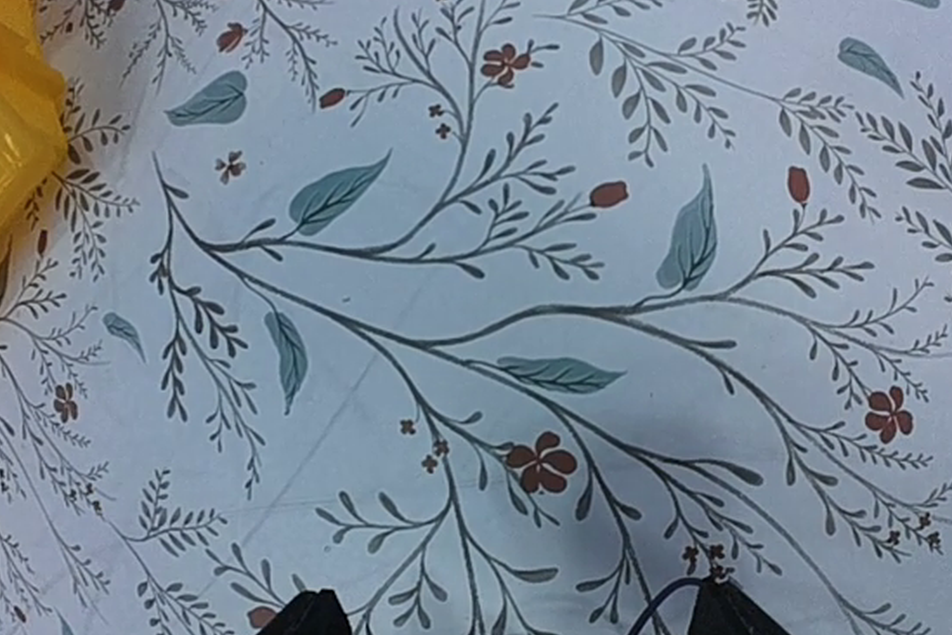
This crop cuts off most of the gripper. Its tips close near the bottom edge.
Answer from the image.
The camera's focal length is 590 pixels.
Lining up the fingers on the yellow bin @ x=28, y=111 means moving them 6.4in to the left and 3.5in up.
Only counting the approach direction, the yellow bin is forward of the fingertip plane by 3.9in.
